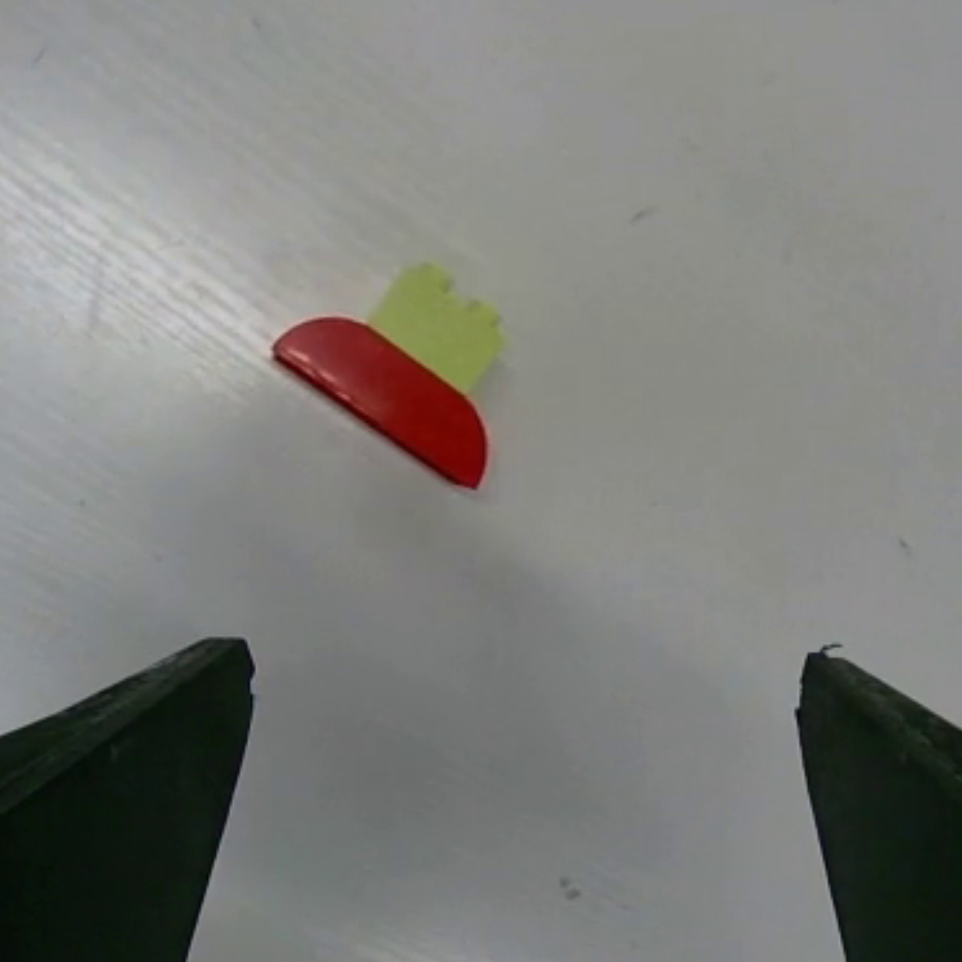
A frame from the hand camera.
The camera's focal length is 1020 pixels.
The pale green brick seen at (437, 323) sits 13.8 cm from the gripper's fingertips.
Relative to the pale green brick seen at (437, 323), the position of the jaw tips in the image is lower.
